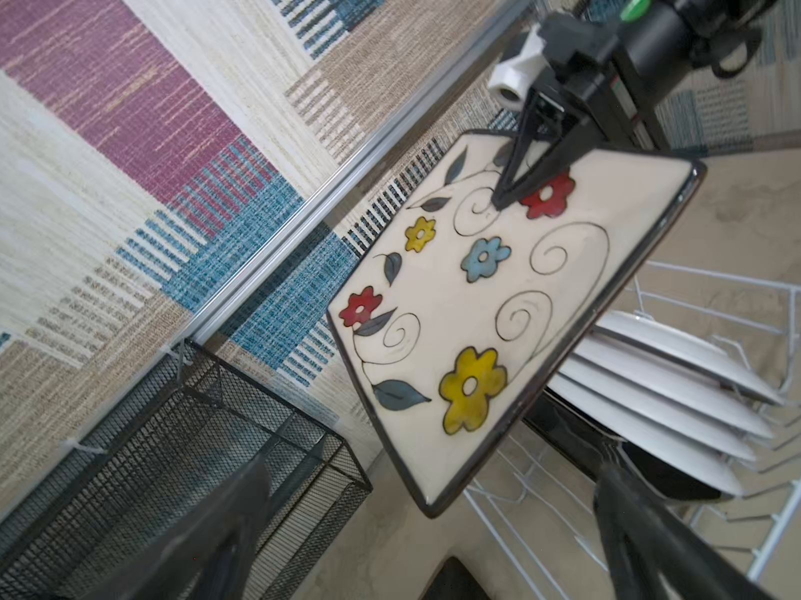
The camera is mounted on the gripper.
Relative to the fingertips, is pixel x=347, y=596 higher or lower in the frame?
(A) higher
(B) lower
(B)
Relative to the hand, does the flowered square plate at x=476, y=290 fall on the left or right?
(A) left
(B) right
(B)
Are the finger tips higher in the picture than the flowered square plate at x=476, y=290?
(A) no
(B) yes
(A)
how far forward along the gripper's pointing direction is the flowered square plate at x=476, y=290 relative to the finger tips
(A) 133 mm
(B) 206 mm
(A)
